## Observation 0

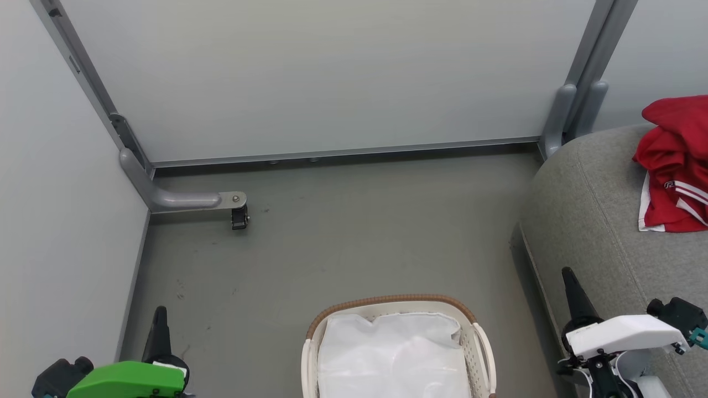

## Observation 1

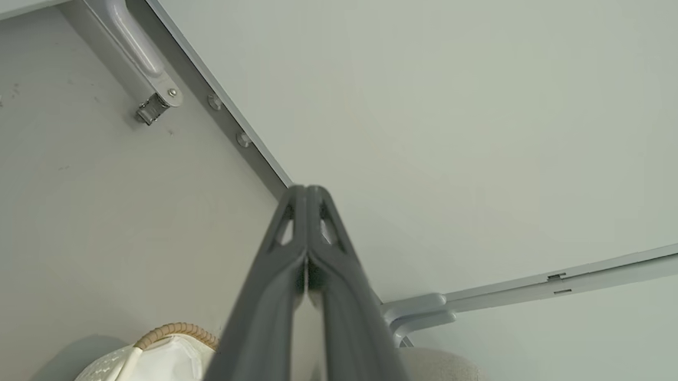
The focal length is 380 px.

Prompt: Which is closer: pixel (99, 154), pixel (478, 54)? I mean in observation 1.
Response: Looks like pixel (99, 154).

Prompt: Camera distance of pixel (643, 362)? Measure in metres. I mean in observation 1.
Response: About 0.899 meters.

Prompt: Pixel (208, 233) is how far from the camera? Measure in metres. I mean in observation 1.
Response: The camera is 0.614 meters from pixel (208, 233).

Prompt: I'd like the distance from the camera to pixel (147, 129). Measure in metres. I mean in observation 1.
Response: Approximately 0.565 meters.

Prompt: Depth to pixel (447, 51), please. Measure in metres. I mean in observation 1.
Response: Maybe 0.561 meters.

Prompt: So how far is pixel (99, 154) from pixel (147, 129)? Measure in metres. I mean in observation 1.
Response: Estimated: 0.101 meters.

